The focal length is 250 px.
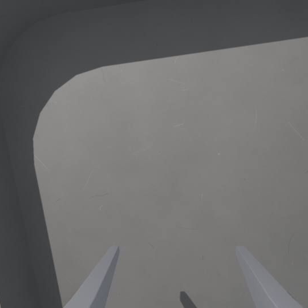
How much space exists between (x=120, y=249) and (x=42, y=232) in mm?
54

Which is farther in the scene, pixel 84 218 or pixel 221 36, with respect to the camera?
pixel 84 218

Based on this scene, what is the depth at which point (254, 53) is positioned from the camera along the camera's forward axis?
14.3cm

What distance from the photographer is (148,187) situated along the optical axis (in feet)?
0.523

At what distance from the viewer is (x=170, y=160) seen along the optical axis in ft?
0.511

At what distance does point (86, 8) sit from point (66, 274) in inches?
6.75

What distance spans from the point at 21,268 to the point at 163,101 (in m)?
0.140

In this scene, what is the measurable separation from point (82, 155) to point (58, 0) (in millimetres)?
88

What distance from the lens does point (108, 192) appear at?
6.39 inches

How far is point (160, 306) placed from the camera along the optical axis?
0.170 m

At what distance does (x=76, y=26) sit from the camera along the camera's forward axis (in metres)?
0.150

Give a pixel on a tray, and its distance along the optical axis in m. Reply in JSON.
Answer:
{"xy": [170, 148], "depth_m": 0.155}

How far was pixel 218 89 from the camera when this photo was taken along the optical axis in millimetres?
148

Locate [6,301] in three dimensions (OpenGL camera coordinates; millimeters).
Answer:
(-85, -85, -147)

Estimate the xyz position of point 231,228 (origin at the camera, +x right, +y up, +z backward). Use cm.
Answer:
(5.1, -4.9, -15.8)

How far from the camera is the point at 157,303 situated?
170 mm
